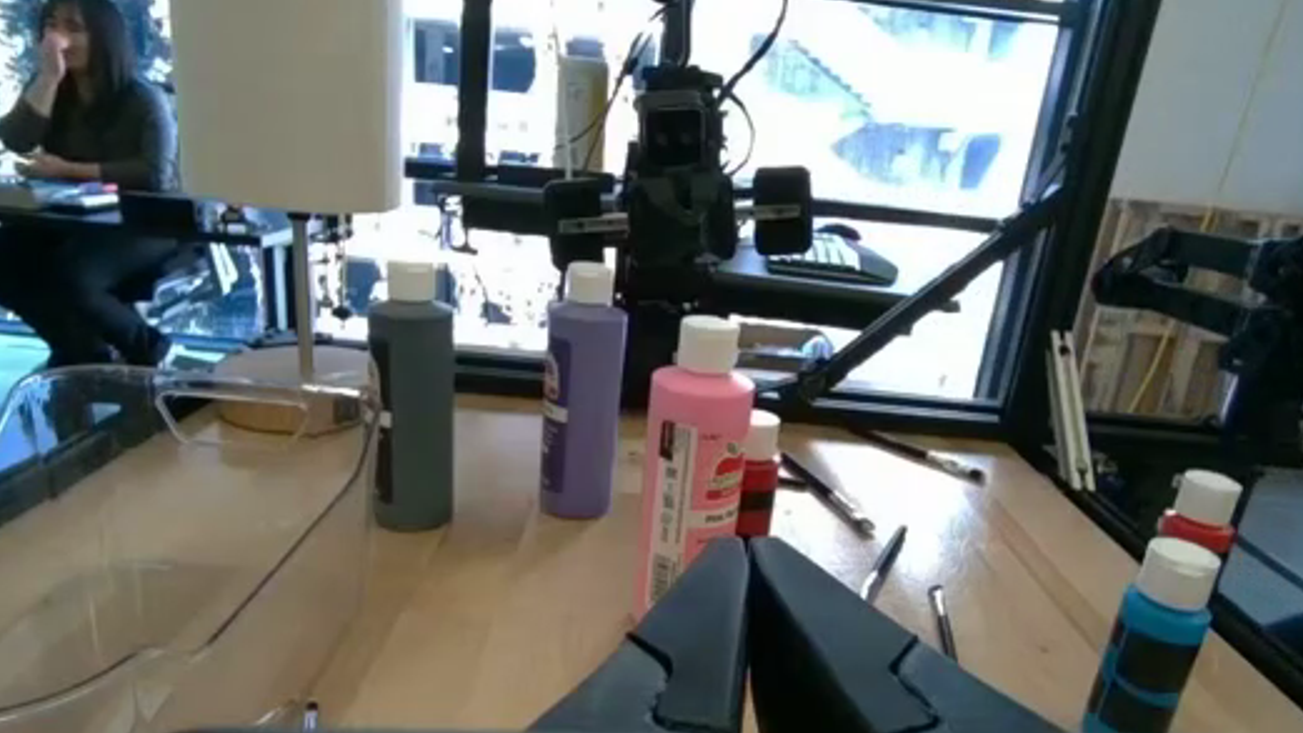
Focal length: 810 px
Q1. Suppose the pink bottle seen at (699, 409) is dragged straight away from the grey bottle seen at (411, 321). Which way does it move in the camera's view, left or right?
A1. Right

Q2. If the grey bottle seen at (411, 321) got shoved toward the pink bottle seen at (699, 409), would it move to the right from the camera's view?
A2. Yes

